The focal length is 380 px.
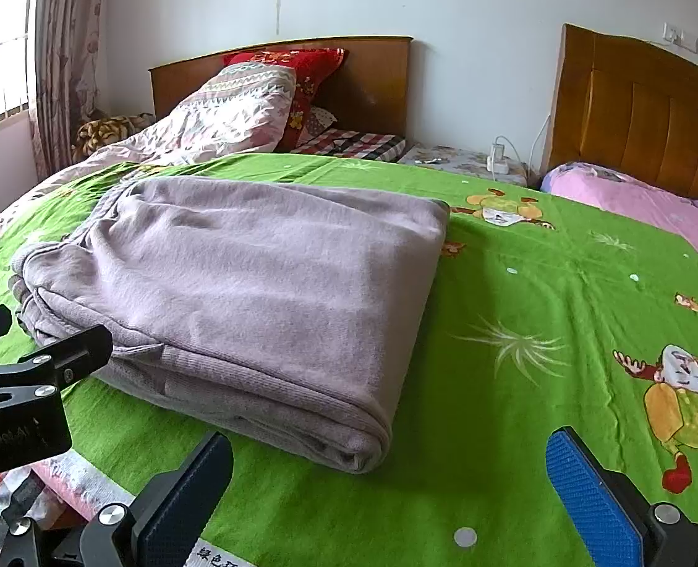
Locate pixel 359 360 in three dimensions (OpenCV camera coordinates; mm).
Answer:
(5, 34, 168)

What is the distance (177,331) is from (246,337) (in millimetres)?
36

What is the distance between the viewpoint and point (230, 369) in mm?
155

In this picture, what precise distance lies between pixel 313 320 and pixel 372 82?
5.311ft

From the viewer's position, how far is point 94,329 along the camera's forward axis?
14.4 centimetres

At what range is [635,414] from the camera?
0.580 feet

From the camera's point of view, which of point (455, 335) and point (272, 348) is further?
point (455, 335)

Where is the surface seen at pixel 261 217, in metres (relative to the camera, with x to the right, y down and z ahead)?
(-0.066, -0.051, 0.283)

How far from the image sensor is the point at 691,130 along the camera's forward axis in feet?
3.211

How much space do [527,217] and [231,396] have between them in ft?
1.344

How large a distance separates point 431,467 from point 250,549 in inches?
3.63

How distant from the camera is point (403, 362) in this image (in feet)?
0.617

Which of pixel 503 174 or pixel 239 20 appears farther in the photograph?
pixel 239 20

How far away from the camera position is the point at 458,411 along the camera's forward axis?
0.190 m

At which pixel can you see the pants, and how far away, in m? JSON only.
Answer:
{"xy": [264, 303], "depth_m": 0.195}

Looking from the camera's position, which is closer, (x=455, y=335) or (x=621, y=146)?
(x=455, y=335)

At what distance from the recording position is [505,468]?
0.518 feet

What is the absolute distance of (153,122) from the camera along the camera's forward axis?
76.19 inches
